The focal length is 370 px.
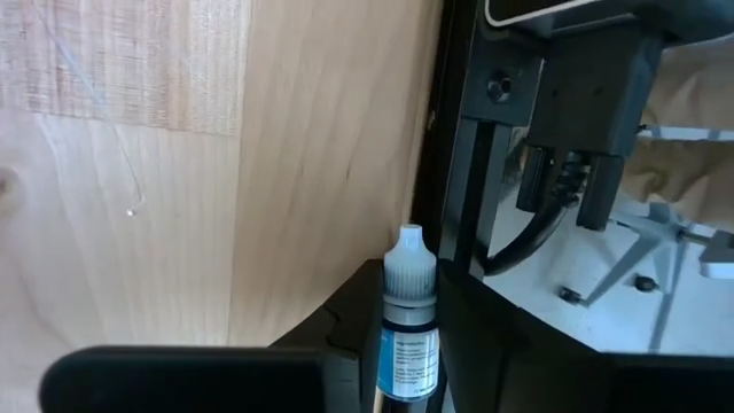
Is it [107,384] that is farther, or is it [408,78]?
[408,78]

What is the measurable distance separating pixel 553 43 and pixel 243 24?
0.07 metres

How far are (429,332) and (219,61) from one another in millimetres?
74

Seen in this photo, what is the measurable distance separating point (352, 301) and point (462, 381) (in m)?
0.03

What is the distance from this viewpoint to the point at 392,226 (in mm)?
86

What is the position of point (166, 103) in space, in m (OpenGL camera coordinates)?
(-0.038, 0.020, -0.069)

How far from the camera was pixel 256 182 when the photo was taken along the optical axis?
2.92 inches

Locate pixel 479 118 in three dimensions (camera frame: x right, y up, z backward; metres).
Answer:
(0.025, 0.021, -0.084)

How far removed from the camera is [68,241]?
0.07 m

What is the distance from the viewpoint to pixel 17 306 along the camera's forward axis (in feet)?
0.23

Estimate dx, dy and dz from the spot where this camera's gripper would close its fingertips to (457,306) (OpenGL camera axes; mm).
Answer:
(8, -1, 31)

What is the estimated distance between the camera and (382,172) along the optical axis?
8.2 cm

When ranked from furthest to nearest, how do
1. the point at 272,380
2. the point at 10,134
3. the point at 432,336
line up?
the point at 432,336
the point at 10,134
the point at 272,380

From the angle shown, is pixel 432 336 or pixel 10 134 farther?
pixel 432 336

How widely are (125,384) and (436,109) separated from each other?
0.240 feet

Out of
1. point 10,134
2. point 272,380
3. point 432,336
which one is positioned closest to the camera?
point 272,380

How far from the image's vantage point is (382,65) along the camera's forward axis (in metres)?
0.08

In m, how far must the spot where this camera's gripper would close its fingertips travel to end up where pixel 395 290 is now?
0.02

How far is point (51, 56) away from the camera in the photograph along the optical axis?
0.206ft

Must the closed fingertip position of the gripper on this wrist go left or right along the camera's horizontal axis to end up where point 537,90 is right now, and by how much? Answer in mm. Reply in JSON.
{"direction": "right", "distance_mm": 29}

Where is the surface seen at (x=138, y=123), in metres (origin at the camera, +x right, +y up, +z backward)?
(-0.043, 0.016, -0.068)

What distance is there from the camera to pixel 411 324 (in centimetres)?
8.7

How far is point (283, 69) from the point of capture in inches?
2.92

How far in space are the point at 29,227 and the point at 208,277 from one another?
0.105 ft

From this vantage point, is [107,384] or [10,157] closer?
[107,384]

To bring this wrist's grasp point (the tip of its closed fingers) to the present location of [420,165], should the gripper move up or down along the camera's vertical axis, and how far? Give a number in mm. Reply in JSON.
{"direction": "up", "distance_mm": 29}

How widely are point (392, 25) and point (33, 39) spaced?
0.06 meters
